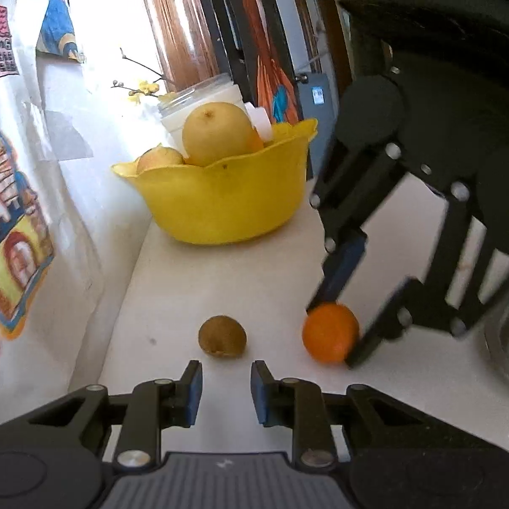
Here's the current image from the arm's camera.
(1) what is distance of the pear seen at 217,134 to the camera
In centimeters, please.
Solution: roughly 20.4 centimeters
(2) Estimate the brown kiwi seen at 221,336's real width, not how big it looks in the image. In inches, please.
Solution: roughly 1.1 inches
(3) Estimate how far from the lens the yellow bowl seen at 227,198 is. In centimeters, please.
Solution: roughly 25.2 centimeters
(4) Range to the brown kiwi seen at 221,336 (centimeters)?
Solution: roughly 17.8 centimeters
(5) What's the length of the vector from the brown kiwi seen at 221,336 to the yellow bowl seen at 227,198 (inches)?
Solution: roughly 5.0 inches
